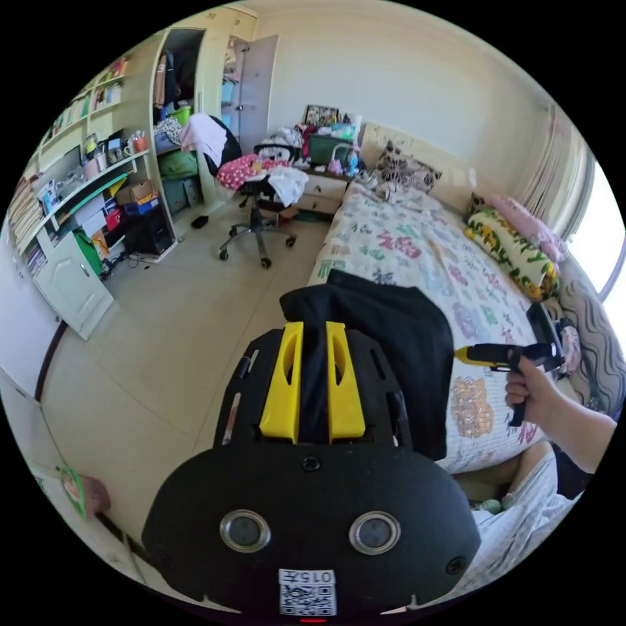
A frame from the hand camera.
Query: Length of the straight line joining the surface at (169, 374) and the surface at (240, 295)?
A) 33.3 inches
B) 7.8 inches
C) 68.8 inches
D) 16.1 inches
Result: A
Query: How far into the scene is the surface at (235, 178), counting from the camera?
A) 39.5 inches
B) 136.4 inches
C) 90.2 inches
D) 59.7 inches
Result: A
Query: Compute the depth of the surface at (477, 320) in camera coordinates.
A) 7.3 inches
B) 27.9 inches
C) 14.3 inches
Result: B
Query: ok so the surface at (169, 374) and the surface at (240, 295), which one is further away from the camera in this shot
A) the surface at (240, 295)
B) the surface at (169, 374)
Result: A
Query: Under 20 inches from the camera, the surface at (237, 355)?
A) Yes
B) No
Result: B
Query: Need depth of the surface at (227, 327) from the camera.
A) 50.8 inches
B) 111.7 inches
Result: A
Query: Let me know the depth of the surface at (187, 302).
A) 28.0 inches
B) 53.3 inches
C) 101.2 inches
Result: B
